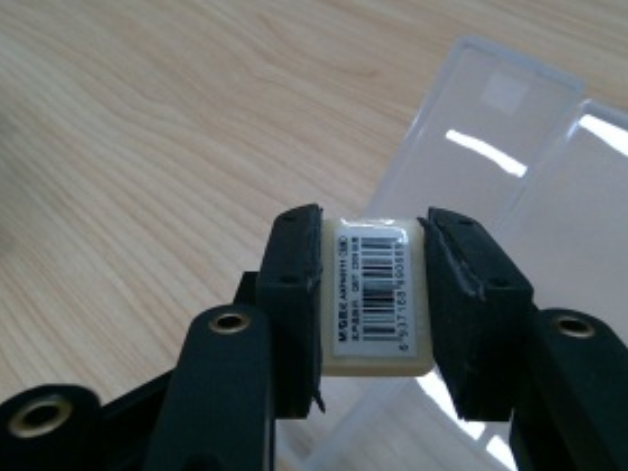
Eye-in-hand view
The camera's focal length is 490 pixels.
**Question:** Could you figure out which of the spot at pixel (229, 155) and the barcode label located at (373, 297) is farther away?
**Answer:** spot at pixel (229, 155)

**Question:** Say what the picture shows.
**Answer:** A black two-fingered gripper holds a small cream-colored block with a barcode label above a wood-grain surface and a clear plastic container.

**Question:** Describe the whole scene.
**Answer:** Two black gripper fingers hold a small cream-colored block with a white barcode label facing the camera. Below and to the right is a clear plastic container with bright reflections on it. The surface underneath has a light wood grain and is mostly bare on the left.

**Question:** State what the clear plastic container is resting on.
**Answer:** The clear plastic container is on a light wood-grain surface.

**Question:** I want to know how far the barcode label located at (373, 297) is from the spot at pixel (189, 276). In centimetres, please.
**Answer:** 11.1

